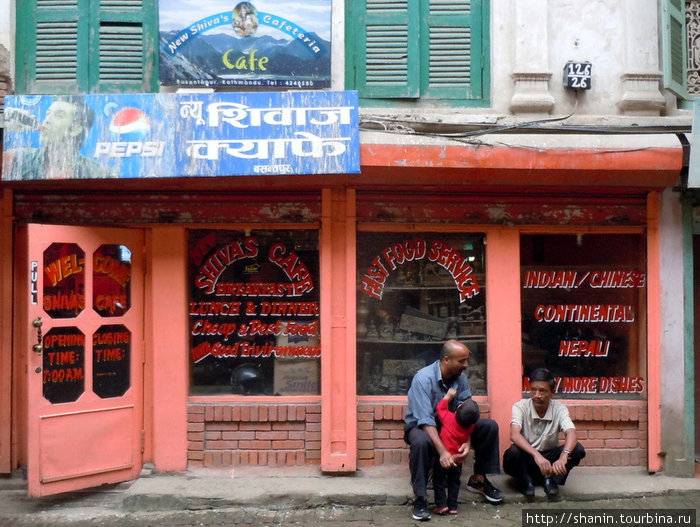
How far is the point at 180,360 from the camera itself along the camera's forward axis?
619 centimetres

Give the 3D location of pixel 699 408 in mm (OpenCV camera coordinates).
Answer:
(3798, 1576, 7234)

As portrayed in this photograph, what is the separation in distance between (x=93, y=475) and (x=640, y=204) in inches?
219

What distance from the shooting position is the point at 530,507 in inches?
219

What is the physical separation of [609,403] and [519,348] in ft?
3.33

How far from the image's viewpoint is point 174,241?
6219mm

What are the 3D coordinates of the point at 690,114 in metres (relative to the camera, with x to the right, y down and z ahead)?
(3.20, -1.40, 6.25)

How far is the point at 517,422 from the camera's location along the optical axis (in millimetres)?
5652

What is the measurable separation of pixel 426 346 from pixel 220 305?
2009 mm

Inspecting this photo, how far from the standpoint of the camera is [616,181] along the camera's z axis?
6012mm

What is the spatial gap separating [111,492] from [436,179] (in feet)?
13.4

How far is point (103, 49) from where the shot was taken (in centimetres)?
628

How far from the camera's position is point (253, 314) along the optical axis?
251 inches

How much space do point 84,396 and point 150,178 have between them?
6.62ft

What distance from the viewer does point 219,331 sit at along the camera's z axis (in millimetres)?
6352

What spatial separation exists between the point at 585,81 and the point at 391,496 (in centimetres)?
412

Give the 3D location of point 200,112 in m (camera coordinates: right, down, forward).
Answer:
(-1.26, -1.27, 5.61)

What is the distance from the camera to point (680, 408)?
614cm
